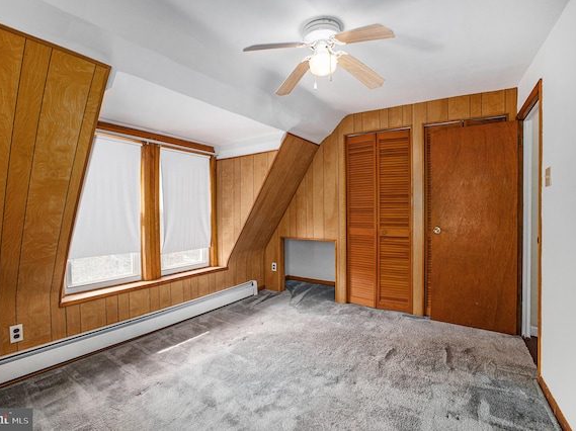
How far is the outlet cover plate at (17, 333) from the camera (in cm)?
211.1
